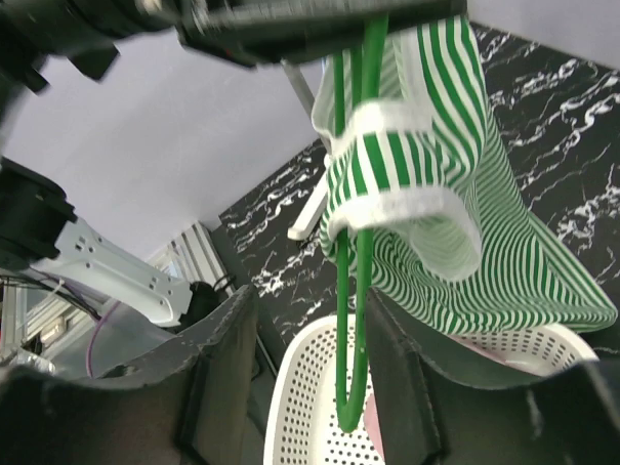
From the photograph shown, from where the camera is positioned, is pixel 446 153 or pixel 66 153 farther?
pixel 66 153

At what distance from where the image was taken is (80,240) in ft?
1.362

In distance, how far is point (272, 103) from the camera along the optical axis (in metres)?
0.815

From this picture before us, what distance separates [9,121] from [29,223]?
0.134 m

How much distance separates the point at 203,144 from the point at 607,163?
0.686 meters

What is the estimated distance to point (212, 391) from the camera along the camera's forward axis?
85mm

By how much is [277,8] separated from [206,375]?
115 mm

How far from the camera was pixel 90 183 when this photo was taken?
2.448 feet

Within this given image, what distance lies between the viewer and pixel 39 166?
0.689 m

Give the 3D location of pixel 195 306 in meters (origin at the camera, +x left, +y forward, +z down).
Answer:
(0.166, 0.578, 0.107)

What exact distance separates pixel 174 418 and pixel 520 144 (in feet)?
2.357

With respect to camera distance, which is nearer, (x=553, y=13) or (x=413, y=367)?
(x=413, y=367)

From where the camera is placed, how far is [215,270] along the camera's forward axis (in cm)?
79.8

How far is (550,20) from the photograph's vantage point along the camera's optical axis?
710 mm

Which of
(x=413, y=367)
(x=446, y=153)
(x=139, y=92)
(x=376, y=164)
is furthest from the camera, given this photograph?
(x=139, y=92)

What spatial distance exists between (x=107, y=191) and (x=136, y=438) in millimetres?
810

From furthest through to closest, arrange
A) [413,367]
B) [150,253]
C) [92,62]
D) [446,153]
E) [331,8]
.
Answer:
[150,253] > [92,62] > [446,153] > [331,8] > [413,367]

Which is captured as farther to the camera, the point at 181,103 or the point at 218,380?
the point at 181,103

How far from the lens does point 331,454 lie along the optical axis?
0.516 metres

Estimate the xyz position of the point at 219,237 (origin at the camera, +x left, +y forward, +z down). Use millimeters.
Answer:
(193, 861, 10)

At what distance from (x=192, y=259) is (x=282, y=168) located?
27.5 cm

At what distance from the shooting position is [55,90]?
0.634 meters

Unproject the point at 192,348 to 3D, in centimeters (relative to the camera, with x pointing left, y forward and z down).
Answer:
(2.6, 8.7, 2.5)
